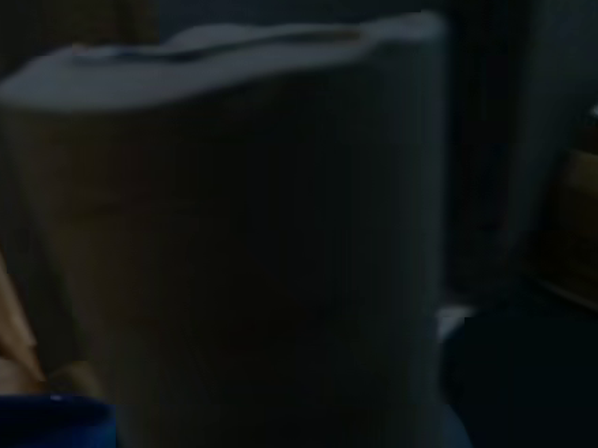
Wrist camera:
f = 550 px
From the lens, the point at (241, 337) is about 80 millimetres away.
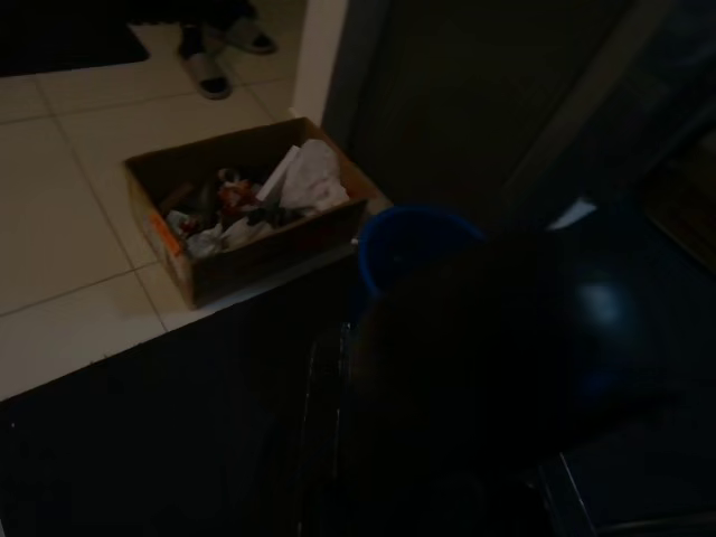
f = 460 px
From the lens, the point at (266, 293) is about 1002 millimetres away.
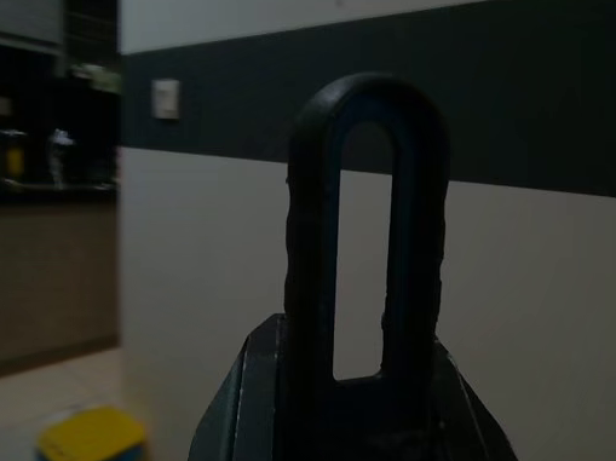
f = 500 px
From the lens, the point at (260, 391) is about 79 millimetres away.
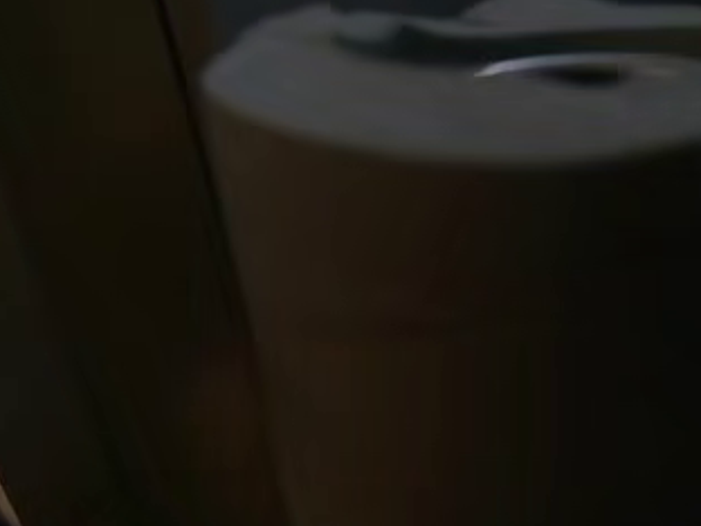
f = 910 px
From the lens, the point at (331, 48) is about 84 millimetres away.
